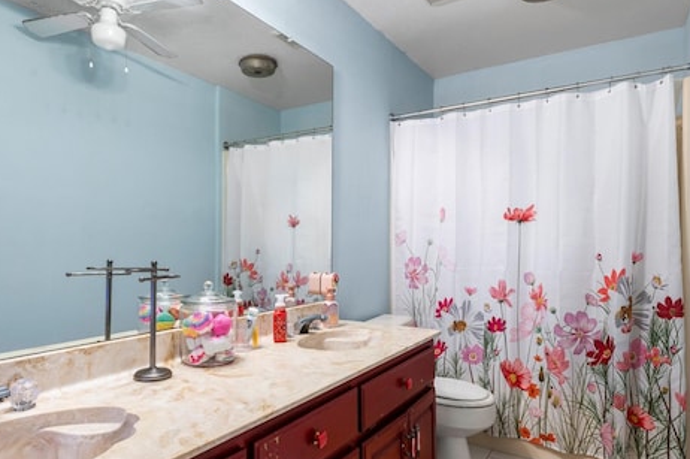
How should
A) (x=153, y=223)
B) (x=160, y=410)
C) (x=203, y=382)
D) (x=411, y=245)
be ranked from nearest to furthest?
(x=160, y=410) → (x=203, y=382) → (x=153, y=223) → (x=411, y=245)

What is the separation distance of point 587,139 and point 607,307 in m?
0.82

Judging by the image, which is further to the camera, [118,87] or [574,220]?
[574,220]

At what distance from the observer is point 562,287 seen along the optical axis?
2336mm

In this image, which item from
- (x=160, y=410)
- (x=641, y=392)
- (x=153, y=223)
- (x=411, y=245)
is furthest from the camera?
(x=411, y=245)

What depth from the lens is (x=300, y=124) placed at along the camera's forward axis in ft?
6.77

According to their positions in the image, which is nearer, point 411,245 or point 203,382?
point 203,382

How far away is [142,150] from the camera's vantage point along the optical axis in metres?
1.33

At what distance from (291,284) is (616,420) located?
168 cm

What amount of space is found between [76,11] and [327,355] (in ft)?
4.08

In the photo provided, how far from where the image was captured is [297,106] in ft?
6.74

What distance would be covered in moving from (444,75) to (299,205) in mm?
1927

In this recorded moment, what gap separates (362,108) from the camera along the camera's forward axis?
8.13 feet

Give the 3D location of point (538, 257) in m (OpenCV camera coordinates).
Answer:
(0.99, 0.15, 2.40)

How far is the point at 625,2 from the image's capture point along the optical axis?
2.54 m

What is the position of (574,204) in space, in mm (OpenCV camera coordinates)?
(1124, -119, 2345)

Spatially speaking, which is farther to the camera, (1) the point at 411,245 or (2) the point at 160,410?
(1) the point at 411,245

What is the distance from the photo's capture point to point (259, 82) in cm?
185

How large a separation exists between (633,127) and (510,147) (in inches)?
20.9

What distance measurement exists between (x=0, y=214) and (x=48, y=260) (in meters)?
0.16

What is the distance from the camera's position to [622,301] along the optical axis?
2214mm

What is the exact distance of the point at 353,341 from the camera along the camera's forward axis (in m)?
1.79

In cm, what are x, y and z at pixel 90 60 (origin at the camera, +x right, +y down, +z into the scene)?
(-70, -46, 118)
